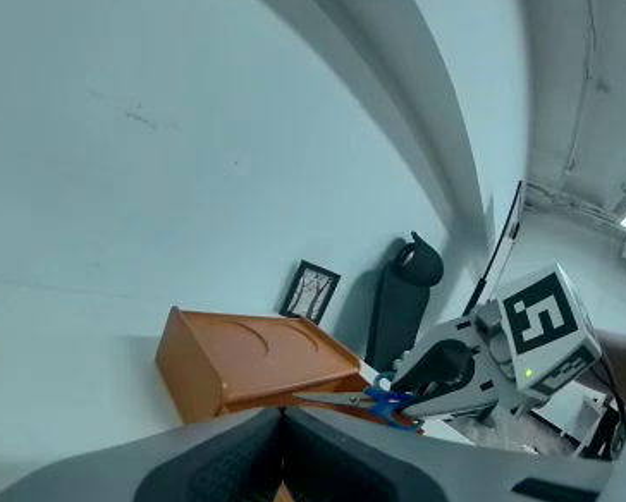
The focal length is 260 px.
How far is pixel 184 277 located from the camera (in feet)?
1.548

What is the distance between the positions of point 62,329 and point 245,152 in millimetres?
428

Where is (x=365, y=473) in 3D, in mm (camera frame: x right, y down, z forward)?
(17, 62, 58)

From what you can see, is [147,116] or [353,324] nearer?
[147,116]

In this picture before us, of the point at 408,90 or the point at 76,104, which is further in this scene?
the point at 408,90

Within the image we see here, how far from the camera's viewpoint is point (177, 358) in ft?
0.849

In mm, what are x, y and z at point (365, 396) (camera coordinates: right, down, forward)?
(58, 151, 246)

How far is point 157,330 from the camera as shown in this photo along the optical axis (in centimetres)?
35.8

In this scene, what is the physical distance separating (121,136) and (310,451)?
0.450 m

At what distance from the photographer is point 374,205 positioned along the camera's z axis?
2.851ft

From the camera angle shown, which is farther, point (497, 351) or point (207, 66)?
point (207, 66)

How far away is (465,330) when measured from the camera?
9.90 inches

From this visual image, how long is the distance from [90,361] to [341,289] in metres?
0.771

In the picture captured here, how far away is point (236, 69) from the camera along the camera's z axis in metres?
0.413

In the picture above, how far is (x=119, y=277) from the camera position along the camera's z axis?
377mm

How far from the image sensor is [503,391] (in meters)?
0.193

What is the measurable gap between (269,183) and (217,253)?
18.5 centimetres

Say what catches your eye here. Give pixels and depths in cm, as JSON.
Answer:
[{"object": "box", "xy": [243, 363], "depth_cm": 26.1}, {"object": "scissors", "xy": [368, 397], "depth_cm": 24.6}]
